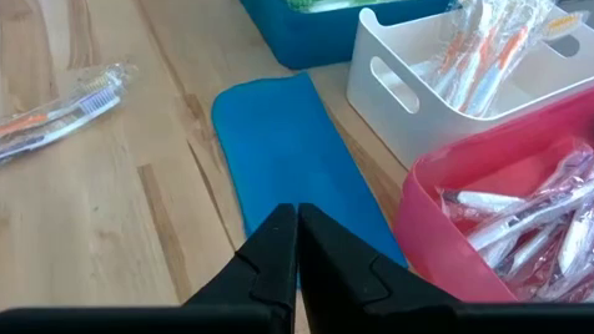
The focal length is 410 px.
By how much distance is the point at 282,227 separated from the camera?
9.0 centimetres

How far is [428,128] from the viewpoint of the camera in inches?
11.75

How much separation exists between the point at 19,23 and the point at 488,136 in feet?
1.431

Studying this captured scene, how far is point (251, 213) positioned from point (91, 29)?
265 millimetres

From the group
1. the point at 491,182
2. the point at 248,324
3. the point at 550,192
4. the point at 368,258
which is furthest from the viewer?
the point at 491,182

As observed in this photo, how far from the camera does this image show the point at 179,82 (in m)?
0.363

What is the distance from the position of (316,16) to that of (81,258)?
26.2cm

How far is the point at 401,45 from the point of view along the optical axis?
0.386 meters

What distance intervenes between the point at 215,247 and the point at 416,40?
0.267m

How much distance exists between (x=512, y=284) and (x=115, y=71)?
0.356 metres

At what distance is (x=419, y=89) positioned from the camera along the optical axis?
0.948 feet

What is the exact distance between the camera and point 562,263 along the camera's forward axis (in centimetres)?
27.4

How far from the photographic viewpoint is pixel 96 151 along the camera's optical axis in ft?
0.997

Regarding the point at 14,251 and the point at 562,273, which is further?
the point at 562,273

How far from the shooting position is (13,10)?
0.391 metres

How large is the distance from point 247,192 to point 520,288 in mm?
194

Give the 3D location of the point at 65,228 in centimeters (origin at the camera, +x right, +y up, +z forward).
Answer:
(-15.5, -4.2, 26.2)

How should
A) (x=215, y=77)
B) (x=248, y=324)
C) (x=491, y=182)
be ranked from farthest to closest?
(x=215, y=77) → (x=491, y=182) → (x=248, y=324)

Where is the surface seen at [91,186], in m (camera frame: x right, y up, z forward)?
(-0.149, -0.014, 0.285)

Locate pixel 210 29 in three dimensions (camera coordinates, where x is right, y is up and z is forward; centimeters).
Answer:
(-9.1, 14.5, 41.8)

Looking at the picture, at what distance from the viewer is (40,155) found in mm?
293

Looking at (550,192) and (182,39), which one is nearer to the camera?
(550,192)

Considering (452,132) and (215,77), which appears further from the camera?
(215,77)
